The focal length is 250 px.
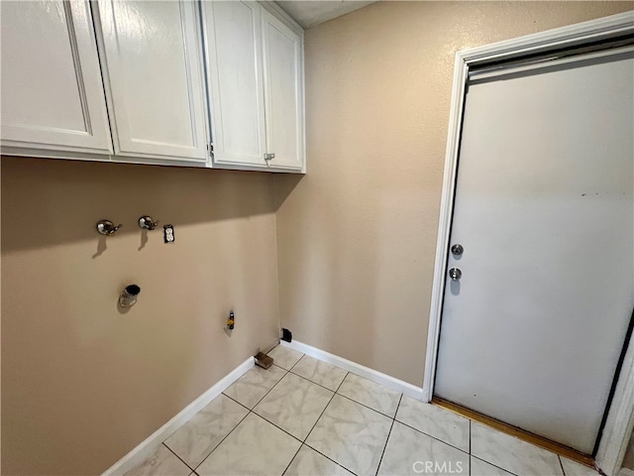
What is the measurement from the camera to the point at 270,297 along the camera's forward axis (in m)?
2.06

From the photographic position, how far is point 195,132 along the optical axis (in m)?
1.06

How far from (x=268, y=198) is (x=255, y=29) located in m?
0.99

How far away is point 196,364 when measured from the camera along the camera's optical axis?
1534 millimetres

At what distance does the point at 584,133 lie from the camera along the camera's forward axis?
110 centimetres

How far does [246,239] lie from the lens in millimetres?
1758

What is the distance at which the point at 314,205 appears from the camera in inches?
69.5

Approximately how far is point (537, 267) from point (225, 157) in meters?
1.64

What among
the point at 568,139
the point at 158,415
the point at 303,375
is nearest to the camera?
the point at 568,139

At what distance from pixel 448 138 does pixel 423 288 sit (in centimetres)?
83

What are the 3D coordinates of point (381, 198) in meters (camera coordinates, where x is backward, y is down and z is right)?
(-1.51, -0.24, 0.39)

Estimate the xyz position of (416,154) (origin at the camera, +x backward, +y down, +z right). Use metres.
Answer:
(-1.36, -0.45, 0.54)

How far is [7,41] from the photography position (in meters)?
0.63

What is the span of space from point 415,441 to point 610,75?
6.40ft

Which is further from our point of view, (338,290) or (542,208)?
(338,290)

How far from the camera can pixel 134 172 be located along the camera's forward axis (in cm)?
114

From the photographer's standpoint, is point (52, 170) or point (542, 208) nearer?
point (52, 170)

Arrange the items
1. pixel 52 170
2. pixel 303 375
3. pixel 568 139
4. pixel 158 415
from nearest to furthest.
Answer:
1. pixel 52 170
2. pixel 568 139
3. pixel 158 415
4. pixel 303 375

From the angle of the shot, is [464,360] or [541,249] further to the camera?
[464,360]

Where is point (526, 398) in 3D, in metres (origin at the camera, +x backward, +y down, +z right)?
(-1.41, 0.90, 1.17)

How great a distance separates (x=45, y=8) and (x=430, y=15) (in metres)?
1.48

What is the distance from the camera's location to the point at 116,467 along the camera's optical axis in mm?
1201

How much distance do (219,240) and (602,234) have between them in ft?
6.40
